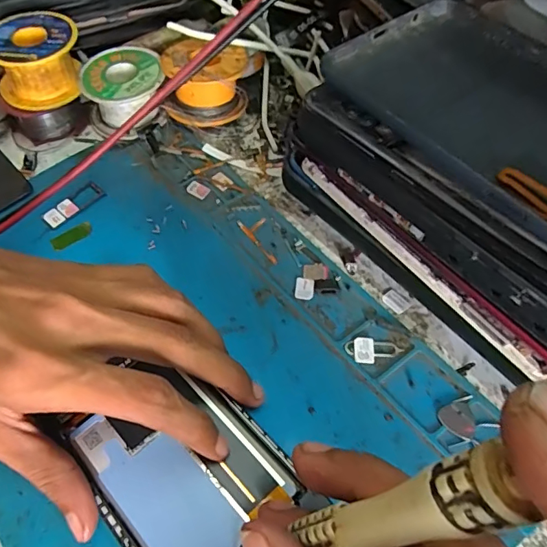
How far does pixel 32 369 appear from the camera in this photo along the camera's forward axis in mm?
136

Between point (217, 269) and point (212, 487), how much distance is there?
0.110 metres

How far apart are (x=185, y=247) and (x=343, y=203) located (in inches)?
3.30

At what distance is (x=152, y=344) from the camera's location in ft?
0.547

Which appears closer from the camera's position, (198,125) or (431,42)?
(431,42)

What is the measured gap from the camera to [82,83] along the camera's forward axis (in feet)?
0.923

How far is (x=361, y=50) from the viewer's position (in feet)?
0.725

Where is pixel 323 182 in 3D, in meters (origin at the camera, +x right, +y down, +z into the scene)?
(0.021, -0.042, 0.238)

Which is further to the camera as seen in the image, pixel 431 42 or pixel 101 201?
pixel 101 201

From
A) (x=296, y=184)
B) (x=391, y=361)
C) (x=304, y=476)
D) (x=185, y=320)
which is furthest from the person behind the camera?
(x=296, y=184)

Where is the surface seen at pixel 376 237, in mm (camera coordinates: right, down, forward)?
(44, -15, 225)

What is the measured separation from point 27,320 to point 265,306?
4.63 inches

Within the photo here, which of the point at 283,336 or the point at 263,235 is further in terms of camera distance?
the point at 263,235

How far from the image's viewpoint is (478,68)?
218 millimetres

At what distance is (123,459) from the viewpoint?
17.8 centimetres

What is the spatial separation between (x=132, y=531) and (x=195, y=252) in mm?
140

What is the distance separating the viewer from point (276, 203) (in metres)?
0.277

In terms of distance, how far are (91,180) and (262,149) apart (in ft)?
0.347

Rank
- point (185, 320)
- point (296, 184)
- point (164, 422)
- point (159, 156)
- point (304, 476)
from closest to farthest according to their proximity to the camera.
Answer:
point (304, 476)
point (164, 422)
point (185, 320)
point (296, 184)
point (159, 156)

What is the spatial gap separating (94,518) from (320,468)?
10.2 centimetres

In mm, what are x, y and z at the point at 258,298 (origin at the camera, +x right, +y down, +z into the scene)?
(-10, 14, 238)

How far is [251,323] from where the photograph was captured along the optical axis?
22.8 centimetres

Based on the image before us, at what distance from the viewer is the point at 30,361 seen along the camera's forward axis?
0.137 m
